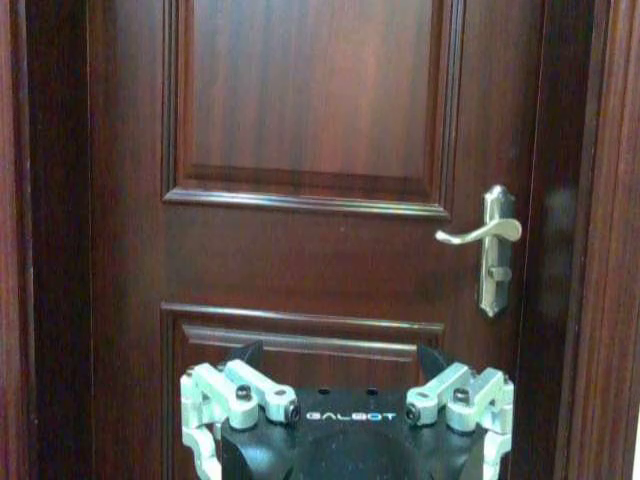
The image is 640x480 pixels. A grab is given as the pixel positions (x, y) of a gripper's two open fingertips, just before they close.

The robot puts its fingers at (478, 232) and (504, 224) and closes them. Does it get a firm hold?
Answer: No

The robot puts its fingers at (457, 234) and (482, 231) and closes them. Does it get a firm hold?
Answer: No

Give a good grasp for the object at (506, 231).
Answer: [[469, 216], [470, 249]]

